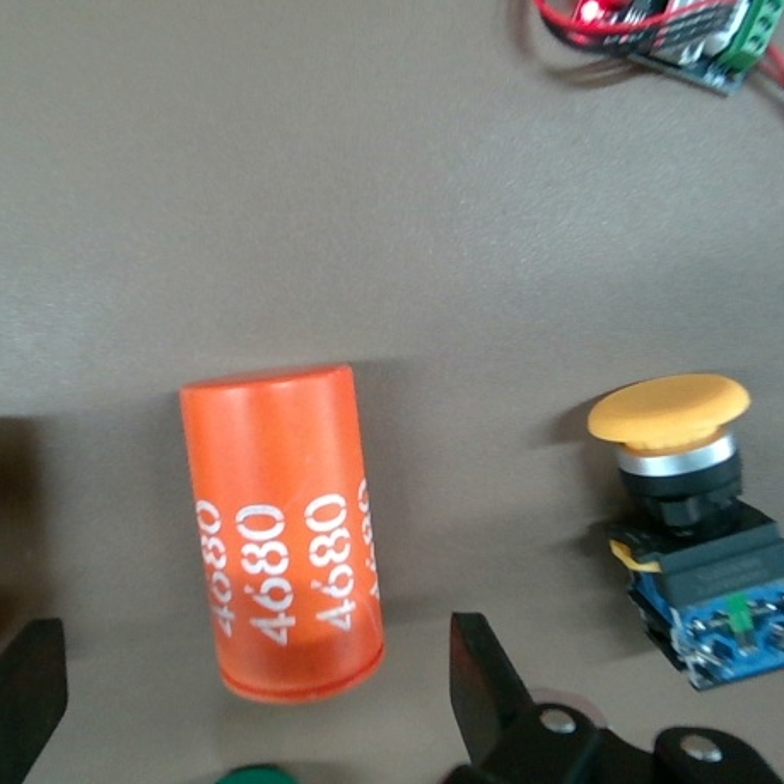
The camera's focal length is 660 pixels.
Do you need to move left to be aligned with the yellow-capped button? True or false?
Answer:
false
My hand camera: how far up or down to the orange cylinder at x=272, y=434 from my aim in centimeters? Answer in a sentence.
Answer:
In the tool frame, the up-or-down offset from the tool line to the orange cylinder at x=272, y=434 is 4.9 centimetres up.
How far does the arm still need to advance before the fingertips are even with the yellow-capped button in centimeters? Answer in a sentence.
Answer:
The axial distance from the jaws to the yellow-capped button is 1.0 centimetres.
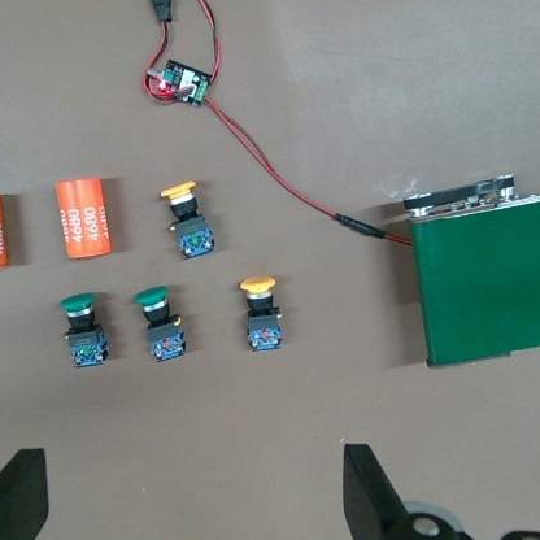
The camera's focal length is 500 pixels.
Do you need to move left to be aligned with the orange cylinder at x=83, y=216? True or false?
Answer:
true
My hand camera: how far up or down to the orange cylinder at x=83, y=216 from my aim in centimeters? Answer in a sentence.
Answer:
In the tool frame, the up-or-down offset from the tool line to the orange cylinder at x=83, y=216 is 8.4 centimetres up.
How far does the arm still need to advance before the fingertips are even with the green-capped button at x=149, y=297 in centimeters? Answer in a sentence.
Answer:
The axial distance from the jaws to the green-capped button at x=149, y=297 is 38.7 centimetres.
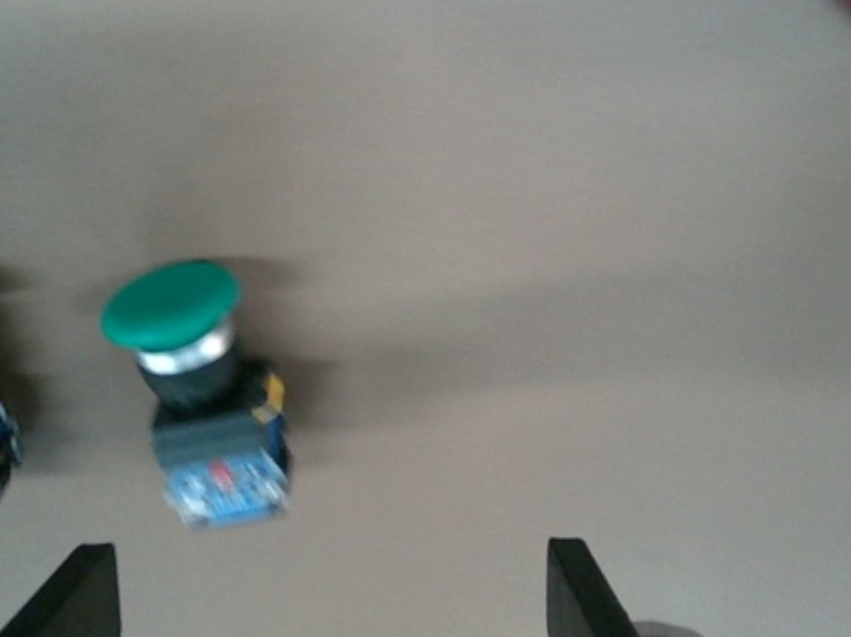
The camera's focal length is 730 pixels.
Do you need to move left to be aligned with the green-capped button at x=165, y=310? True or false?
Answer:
true
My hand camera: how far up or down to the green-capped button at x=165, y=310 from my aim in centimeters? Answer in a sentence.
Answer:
In the tool frame, the up-or-down offset from the tool line to the green-capped button at x=165, y=310 is 5.1 centimetres up.
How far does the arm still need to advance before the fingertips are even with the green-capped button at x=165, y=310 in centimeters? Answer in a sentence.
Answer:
The axial distance from the jaws to the green-capped button at x=165, y=310 is 4.0 centimetres.
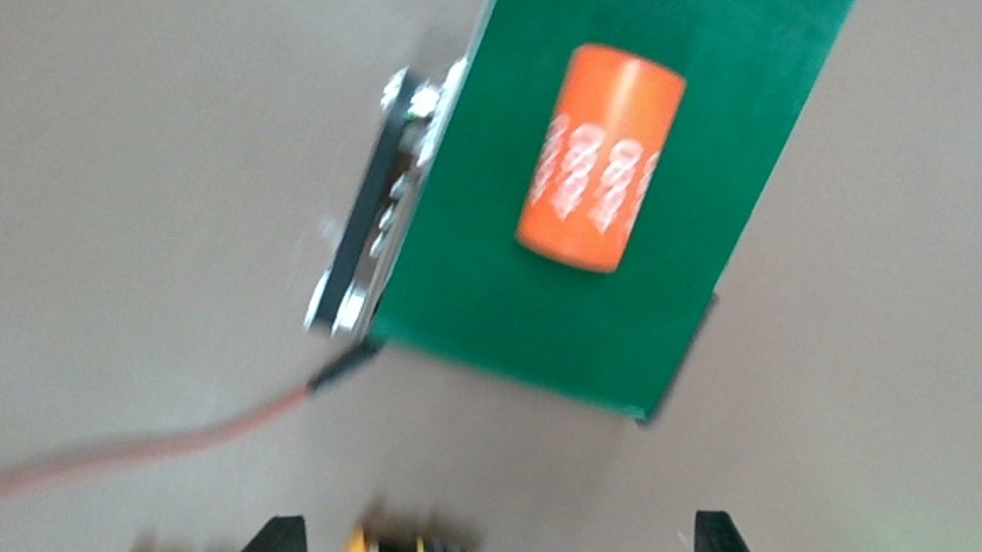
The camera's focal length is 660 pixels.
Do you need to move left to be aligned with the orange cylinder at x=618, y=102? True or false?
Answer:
false
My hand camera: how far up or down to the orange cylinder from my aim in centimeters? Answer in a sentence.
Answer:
In the tool frame, the up-or-down offset from the tool line to the orange cylinder is 12.3 centimetres up.
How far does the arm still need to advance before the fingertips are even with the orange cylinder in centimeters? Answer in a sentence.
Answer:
The axial distance from the jaws to the orange cylinder is 10.2 centimetres.
